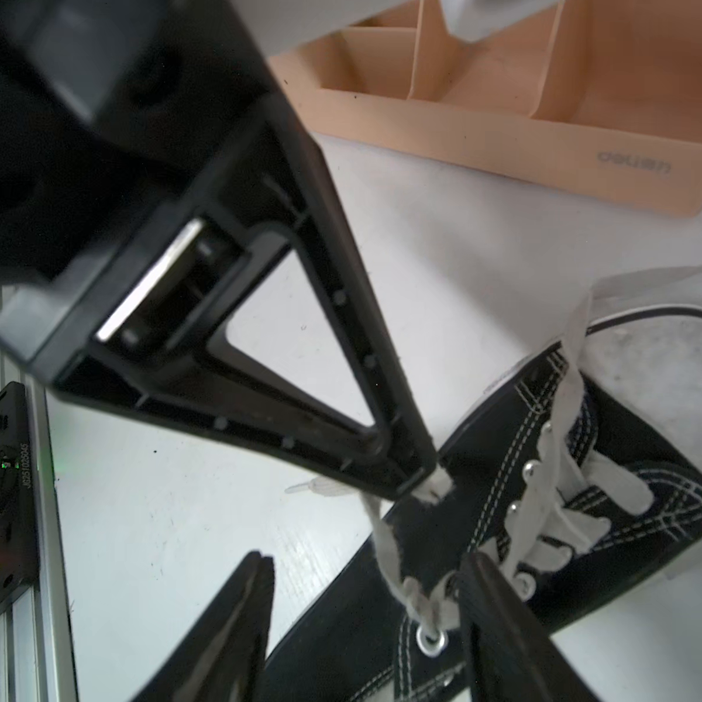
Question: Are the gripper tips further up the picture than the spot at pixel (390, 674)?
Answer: Yes.

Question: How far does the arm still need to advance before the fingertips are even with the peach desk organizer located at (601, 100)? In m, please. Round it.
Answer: 0.20m.

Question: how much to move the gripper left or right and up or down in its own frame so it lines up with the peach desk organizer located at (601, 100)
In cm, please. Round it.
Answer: Right by 14cm, then up by 11cm.

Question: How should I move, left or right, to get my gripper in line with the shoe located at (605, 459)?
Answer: Right.

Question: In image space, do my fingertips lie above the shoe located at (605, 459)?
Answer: No.

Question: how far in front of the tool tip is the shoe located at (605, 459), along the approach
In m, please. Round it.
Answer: 0.05m.

